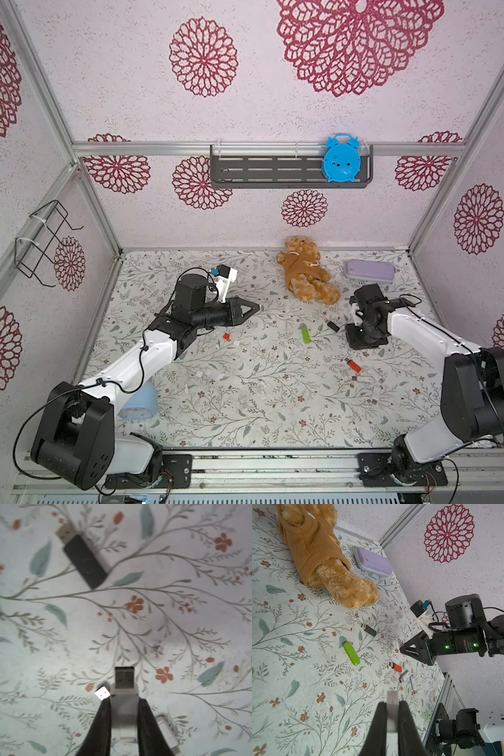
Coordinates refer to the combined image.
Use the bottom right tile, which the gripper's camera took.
Roughly how far is the cap near (392, 696) from the surface at (420, 732) in the actual scene? 44.4 cm
Estimate the true distance between the surface at (388, 715) and the surface at (353, 566). 50.4 cm
The surface at (478, 692) and the surface at (418, 595): distance? 57.8 cm
how far past the surface at (282, 538) is the surface at (420, 732), depth-wise 6.5 cm
What's the camera's distance to the surface at (418, 595)? 74.5 cm
Is the distance from the camera to the cap near (392, 696) smaller than the distance from the camera to the surface at (353, 566)? (Y/N) Y
Is it the surface at (388, 715) or the surface at (478, 692) that's farther from the camera? the surface at (478, 692)
